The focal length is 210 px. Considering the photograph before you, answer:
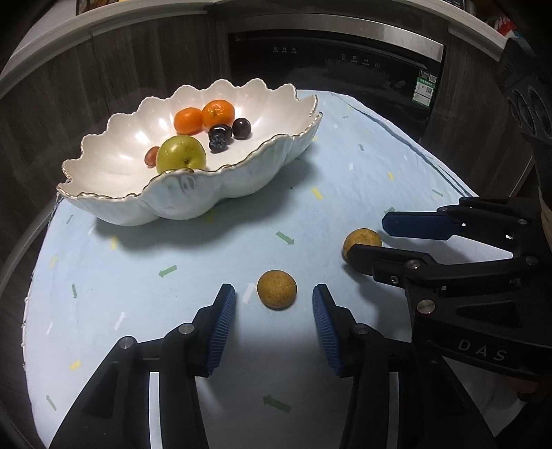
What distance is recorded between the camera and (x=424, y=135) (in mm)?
375

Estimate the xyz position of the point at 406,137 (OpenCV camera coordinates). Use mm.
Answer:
(221, -161, 274)

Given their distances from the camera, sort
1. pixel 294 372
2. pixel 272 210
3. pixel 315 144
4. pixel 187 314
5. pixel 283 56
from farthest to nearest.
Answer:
pixel 283 56 → pixel 315 144 → pixel 272 210 → pixel 187 314 → pixel 294 372

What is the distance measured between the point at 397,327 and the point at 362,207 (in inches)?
4.24

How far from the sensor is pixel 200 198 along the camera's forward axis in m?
0.122

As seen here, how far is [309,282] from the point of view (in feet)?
0.443

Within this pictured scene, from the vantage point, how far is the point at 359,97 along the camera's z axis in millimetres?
420

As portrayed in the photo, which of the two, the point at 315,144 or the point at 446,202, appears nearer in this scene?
the point at 446,202

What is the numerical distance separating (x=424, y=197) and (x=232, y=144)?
232mm

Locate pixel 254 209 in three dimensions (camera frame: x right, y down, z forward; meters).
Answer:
(-0.016, -0.021, 0.177)

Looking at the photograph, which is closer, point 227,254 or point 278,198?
point 227,254

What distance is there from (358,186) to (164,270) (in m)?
0.191

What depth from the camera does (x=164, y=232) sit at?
162 mm

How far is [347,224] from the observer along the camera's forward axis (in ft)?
0.545

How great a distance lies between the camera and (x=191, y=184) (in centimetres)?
10.6

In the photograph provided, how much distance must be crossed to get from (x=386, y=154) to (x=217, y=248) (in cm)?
24.0

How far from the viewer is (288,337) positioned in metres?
0.112

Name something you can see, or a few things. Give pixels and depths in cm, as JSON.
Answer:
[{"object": "pale blue cloth", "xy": [207, 263], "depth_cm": 14.5}]
